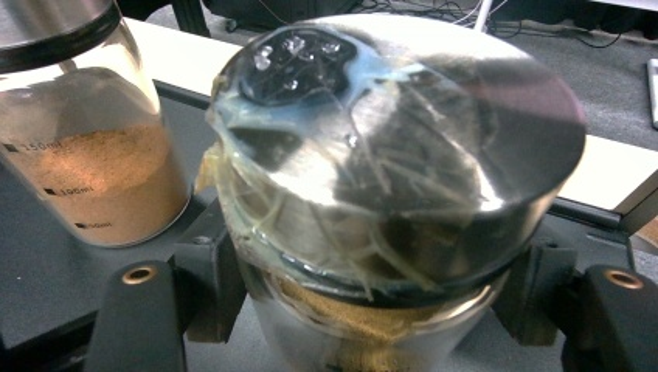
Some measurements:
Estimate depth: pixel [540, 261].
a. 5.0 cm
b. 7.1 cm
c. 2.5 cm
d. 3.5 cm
b
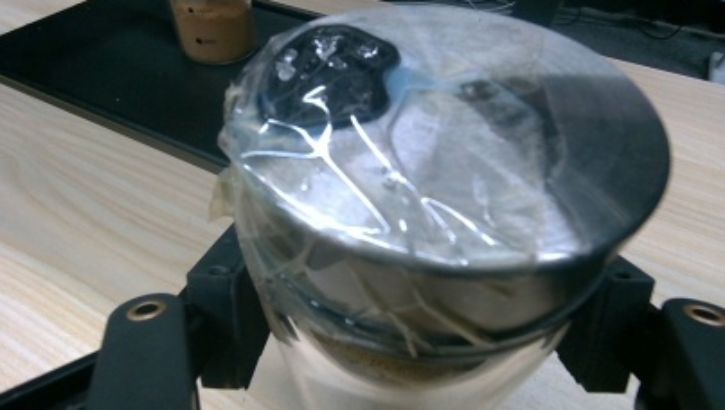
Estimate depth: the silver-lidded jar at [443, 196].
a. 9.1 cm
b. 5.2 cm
b
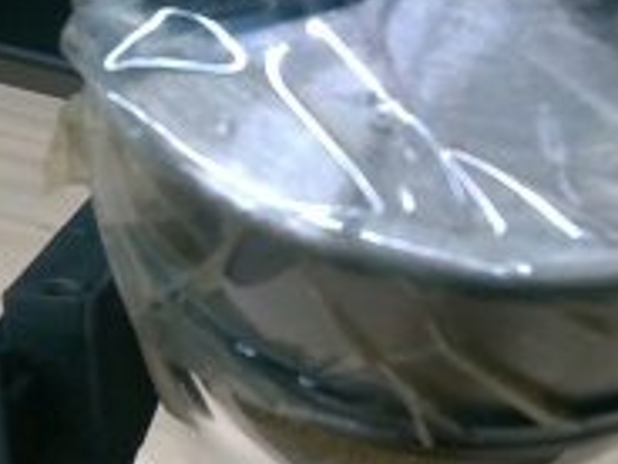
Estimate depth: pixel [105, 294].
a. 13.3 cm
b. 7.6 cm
b
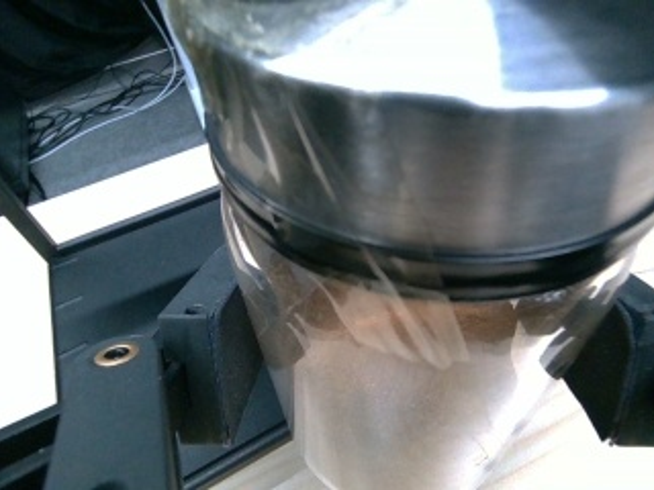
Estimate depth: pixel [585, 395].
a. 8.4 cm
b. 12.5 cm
a
